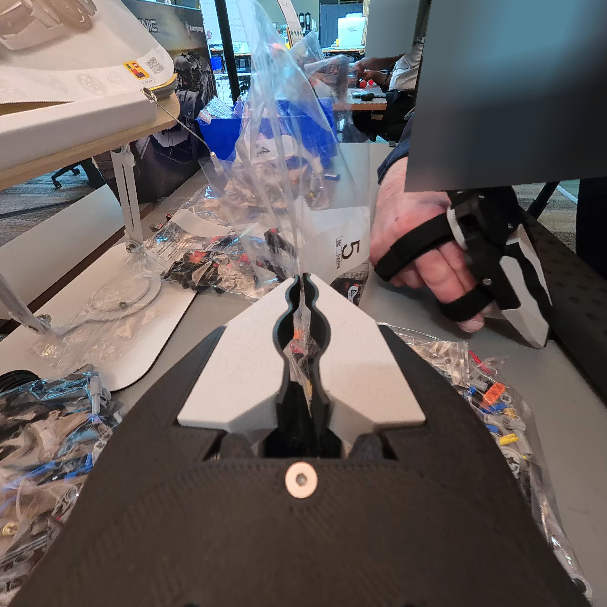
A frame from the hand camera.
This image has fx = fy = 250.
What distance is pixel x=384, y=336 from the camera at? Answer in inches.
Looks like 3.5 in.
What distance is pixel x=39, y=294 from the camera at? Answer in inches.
Looks like 12.3 in.
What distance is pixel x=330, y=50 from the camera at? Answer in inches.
Looks like 187.7 in.
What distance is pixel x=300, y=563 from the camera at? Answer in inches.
Looks like 1.6 in.
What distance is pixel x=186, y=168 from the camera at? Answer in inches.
Looks like 22.3 in.
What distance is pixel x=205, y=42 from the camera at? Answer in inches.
Looks like 23.3 in.
